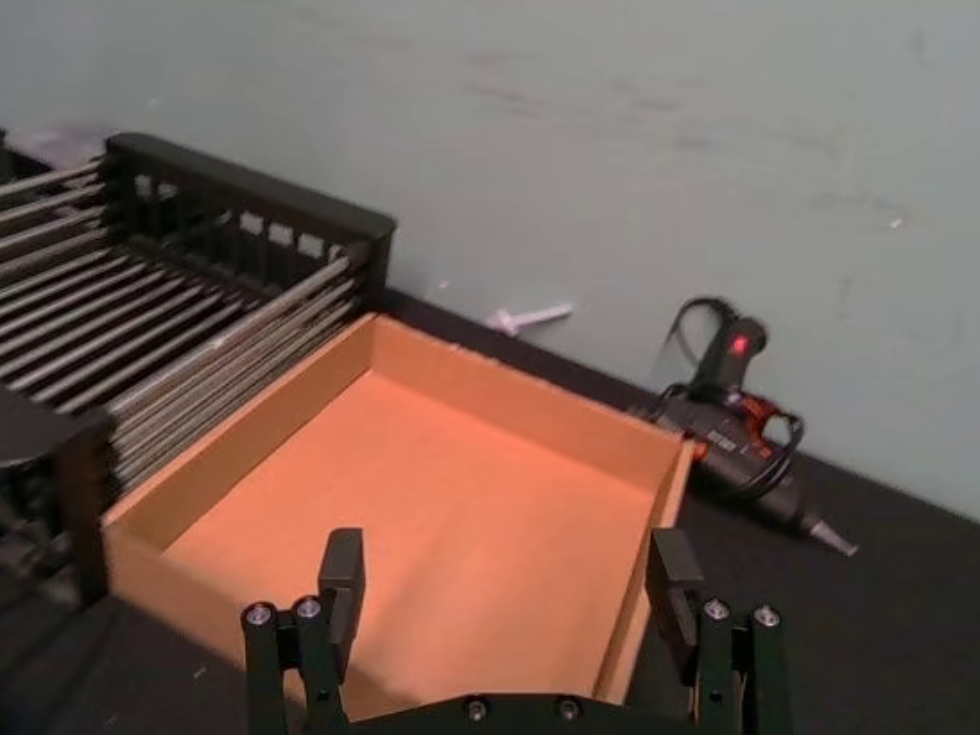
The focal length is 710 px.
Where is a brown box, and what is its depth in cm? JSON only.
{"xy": [504, 497], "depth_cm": 37.1}
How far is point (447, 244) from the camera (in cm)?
52.1
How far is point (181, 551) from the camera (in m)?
0.306
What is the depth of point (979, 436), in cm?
41.8
